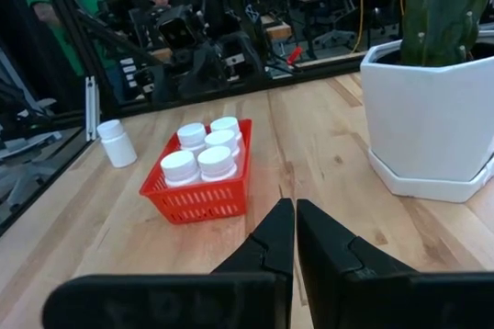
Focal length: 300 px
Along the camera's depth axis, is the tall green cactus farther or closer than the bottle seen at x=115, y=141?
closer

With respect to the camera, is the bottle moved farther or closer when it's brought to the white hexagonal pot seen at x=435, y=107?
closer

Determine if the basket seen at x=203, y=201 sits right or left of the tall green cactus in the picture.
left

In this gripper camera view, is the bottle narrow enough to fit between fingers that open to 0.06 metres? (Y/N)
Y

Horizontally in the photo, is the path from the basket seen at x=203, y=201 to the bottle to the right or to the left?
left

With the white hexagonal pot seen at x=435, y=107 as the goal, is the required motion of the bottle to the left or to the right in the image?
right

